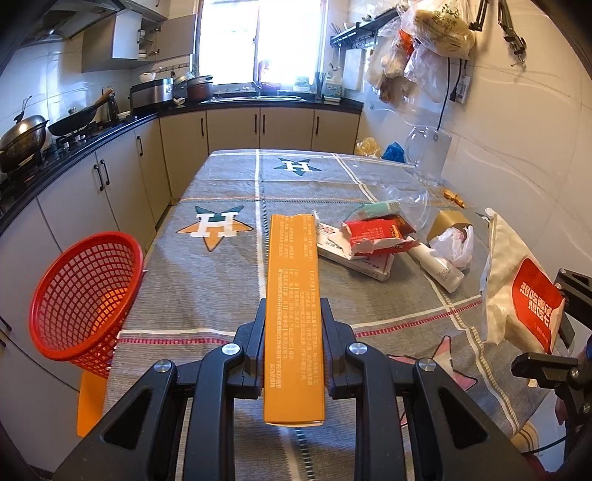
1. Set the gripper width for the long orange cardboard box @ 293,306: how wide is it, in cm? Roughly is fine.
2 cm
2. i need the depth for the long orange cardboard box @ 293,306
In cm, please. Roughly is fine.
9 cm
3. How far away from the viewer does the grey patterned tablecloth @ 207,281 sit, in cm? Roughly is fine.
22 cm
